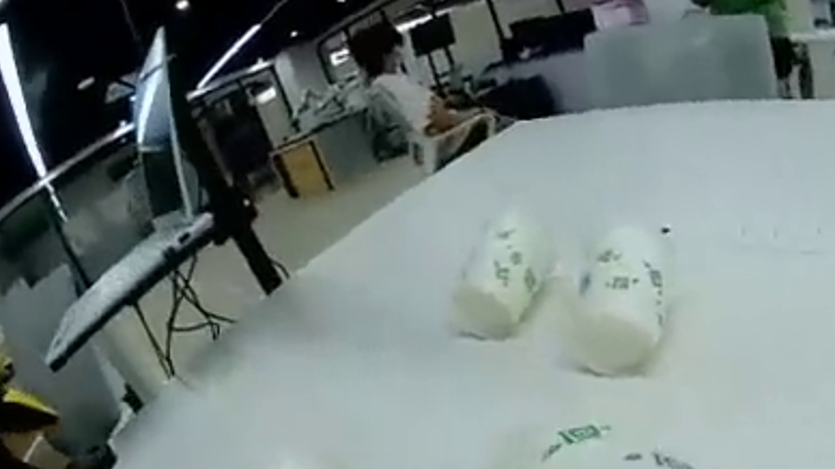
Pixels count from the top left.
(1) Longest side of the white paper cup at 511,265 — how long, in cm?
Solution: 10.7 cm
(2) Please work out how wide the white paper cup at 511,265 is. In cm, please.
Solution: 5.8 cm
